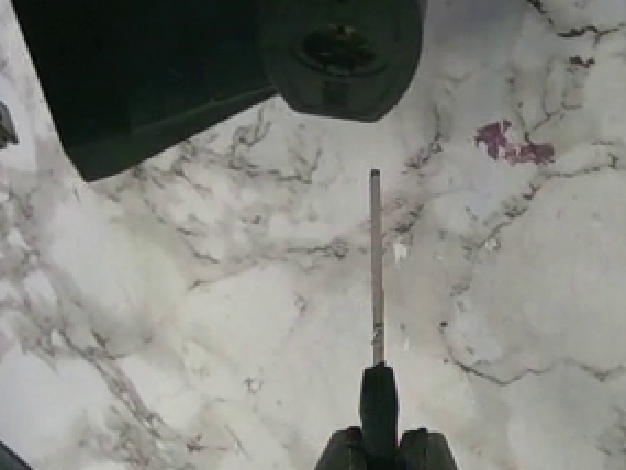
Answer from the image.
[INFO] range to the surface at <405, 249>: 24.7 cm
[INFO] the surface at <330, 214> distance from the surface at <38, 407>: 29.1 cm
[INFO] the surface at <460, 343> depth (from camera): 23.2 cm
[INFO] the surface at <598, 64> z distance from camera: 19.2 cm
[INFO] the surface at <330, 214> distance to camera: 27.3 cm
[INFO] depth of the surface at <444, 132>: 23.2 cm
